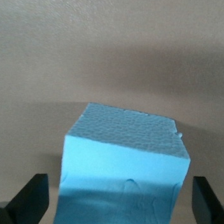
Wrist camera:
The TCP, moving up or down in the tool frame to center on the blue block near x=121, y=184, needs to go 2.4 cm up.
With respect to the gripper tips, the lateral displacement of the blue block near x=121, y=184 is 0.3 cm right.
